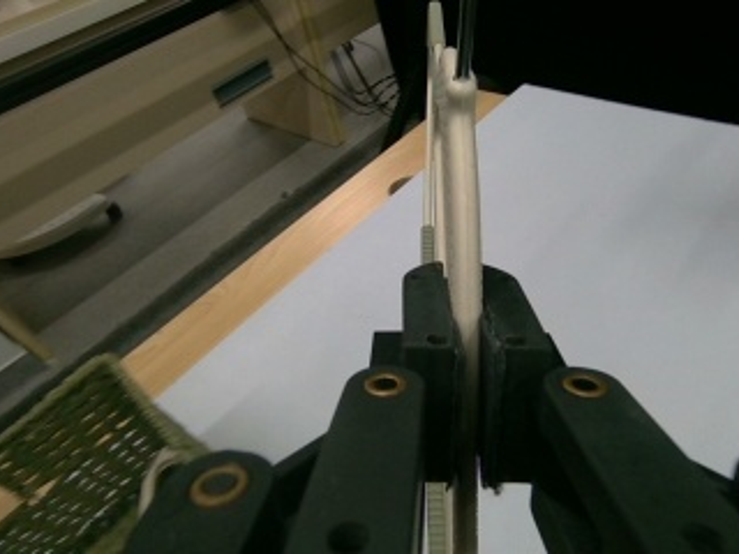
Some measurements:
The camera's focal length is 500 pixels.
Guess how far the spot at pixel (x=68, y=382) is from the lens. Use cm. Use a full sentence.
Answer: The range from the camera to the spot at pixel (x=68, y=382) is 32.6 cm.
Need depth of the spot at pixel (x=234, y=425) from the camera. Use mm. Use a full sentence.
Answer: The distance between the lens and the spot at pixel (x=234, y=425) is 419 mm.
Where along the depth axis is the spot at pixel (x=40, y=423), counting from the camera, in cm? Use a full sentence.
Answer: Looking through the camera, the spot at pixel (x=40, y=423) is about 32.0 cm away.
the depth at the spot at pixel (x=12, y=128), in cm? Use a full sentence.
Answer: Along the camera's viewing axis, the spot at pixel (x=12, y=128) is 118.5 cm out.
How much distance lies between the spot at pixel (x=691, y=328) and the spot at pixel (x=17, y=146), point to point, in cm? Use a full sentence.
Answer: The Euclidean distance from the spot at pixel (x=691, y=328) to the spot at pixel (x=17, y=146) measures 138.9 cm.
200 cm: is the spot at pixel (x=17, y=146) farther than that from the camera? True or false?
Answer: false
